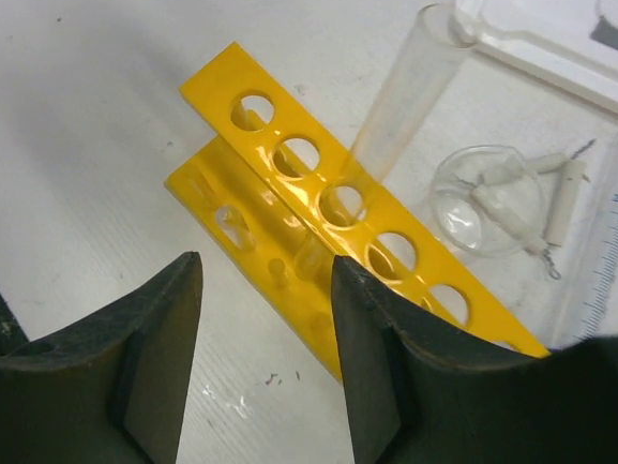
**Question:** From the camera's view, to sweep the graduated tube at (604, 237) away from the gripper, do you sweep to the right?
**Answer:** yes

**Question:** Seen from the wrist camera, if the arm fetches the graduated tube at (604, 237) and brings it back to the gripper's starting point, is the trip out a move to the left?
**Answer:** no

